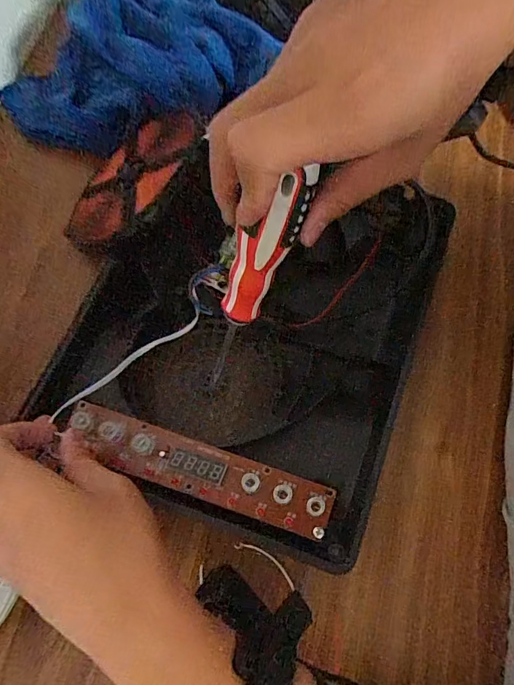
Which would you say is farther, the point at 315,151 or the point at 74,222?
the point at 74,222

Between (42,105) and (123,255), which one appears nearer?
(123,255)

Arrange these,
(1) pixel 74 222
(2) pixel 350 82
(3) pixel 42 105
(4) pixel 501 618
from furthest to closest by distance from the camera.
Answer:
(3) pixel 42 105
(1) pixel 74 222
(4) pixel 501 618
(2) pixel 350 82

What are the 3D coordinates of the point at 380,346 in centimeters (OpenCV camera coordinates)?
(11.6, 0.7, 38.3)

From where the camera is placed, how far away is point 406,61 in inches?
7.20

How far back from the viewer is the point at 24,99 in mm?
542

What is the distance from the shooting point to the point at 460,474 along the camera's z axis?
34.4 centimetres

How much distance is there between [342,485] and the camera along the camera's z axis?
0.355m

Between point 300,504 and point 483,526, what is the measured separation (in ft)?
0.553

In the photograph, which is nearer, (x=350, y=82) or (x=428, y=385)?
(x=350, y=82)

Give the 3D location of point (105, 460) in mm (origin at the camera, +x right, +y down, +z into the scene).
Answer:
(-110, 91, 318)

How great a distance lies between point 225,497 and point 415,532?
17.0 cm

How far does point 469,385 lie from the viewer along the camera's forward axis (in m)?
0.365

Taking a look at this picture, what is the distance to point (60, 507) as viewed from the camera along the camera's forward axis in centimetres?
21.6

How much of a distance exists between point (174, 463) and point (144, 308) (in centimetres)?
14.1

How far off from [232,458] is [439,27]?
27.1 cm

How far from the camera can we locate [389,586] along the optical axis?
0.317m

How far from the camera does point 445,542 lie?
326mm

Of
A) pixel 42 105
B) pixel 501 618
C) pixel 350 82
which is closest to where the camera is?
pixel 350 82

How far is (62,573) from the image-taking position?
0.653ft

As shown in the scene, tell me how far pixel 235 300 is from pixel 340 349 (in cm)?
14.8

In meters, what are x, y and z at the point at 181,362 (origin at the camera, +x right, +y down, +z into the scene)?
(-0.063, 0.022, 0.382)

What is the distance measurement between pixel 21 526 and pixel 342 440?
0.250 metres
